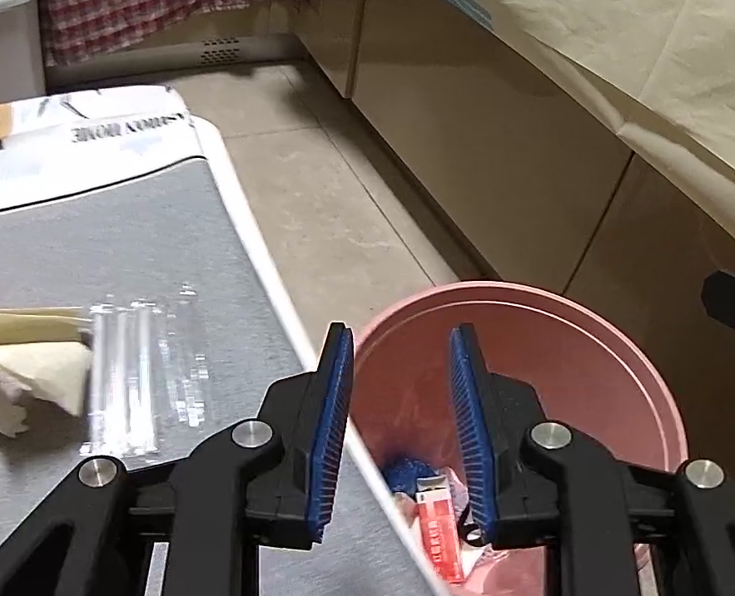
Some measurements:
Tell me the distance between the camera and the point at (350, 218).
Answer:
Close to 86.7 cm.
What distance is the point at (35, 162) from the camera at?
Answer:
It's 35.6 cm away.
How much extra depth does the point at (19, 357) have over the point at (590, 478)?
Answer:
Around 12.6 cm deeper.
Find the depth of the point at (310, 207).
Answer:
Looks like 87.4 cm.
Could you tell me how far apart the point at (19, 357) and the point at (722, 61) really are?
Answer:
I'd say 44.0 cm.
